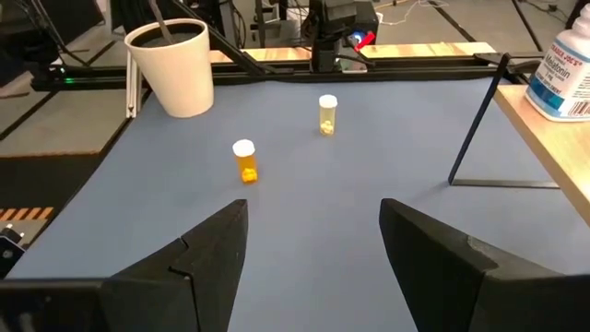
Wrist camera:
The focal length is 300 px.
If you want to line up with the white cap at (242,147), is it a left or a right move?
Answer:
Left
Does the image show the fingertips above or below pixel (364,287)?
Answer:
Above
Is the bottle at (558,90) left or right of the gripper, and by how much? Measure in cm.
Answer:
20 cm to the right
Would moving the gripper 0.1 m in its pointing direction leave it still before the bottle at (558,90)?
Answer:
Yep
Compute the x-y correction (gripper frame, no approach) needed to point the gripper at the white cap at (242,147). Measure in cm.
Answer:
8 cm to the left, 6 cm down
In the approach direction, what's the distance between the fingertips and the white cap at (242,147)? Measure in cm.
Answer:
28 cm
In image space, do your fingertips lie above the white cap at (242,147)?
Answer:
Nope
